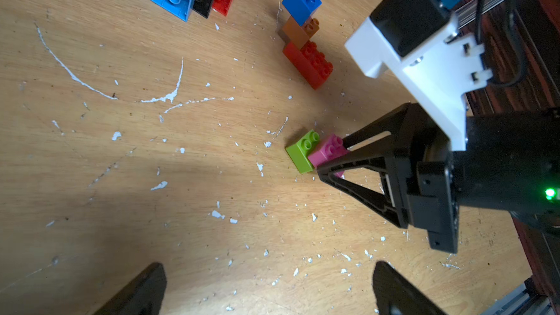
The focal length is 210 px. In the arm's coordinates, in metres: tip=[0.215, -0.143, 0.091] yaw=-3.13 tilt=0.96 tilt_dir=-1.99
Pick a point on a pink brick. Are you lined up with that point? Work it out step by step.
Pink brick: pixel (329, 149)
Where the gripper would land if lowered straight down: (206, 258)
Error right in the image ~ 0.092 m
Error up in the image ~ 0.085 m
Image right, in the arm's axes = (cos(yaw), sin(yaw)) = (cos(-3.13), sin(-3.13)) = (-1.000, -0.012)
Image up, in the arm's axes = (-sin(yaw), cos(yaw)) = (0.012, -1.000)
Move = error right * image right + error up * image up = 0.092 * (-1.000, -0.012) + 0.085 * (0.012, -1.000) = (-0.091, -0.086) m
Target = tip + move = (0.215, -0.143) + (-0.091, -0.086) = (0.124, -0.229) m
Length of the move = sqrt((-0.091)**2 + (-0.086)**2) = 0.125 m
Lined up (within 0.02 m)? 0.125 >= 0.02, so no
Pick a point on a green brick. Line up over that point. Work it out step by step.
Green brick: pixel (302, 147)
Where the gripper would land if lowered straight down: (206, 258)
Error right in the image ~ 0.079 m
Error up in the image ~ 0.092 m
Image right, in the arm's axes = (cos(yaw), sin(yaw)) = (cos(-3.13), sin(-3.13)) = (-1.000, -0.012)
Image up, in the arm's axes = (-sin(yaw), cos(yaw)) = (0.012, -1.000)
Move = error right * image right + error up * image up = 0.079 * (-1.000, -0.012) + 0.092 * (0.012, -1.000) = (-0.078, -0.093) m
Target = tip + move = (0.215, -0.143) + (-0.078, -0.093) = (0.137, -0.236) m
Length of the move = sqrt((-0.078)**2 + (-0.093)**2) = 0.121 m
Lined up to begin with (within 0.02 m)? 0.121 >= 0.02, so no
